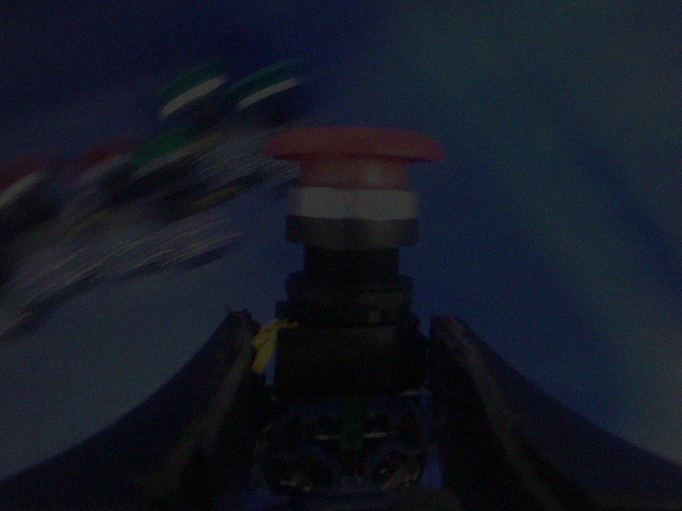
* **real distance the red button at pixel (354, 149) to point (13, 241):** 267 millimeters
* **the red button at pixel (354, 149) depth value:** 101 millimeters
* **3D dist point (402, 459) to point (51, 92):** 320 millimeters
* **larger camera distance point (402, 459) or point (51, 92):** point (51, 92)
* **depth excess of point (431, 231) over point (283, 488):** 154 millimeters
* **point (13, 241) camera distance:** 293 millimeters
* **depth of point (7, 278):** 287 millimeters
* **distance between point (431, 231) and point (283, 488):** 172 millimeters
